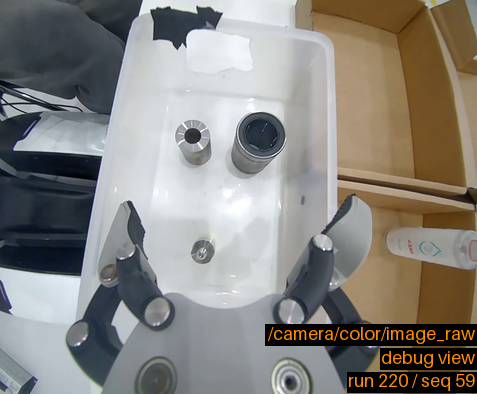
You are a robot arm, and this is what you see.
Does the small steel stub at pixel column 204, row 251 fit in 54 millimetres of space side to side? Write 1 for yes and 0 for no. 1
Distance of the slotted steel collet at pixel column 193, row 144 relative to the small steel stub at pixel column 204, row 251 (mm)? 112
